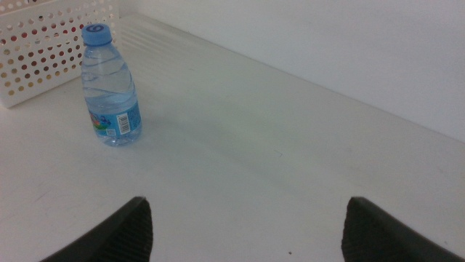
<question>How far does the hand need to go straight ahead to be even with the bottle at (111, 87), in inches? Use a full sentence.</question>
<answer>The approach-axis offset between the TCP and the bottle at (111, 87) is 11.7 inches.</answer>
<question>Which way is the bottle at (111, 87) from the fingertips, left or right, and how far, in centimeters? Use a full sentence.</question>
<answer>Compared with the fingertips, the bottle at (111, 87) sits off to the side by 15.7 centimeters left.</answer>
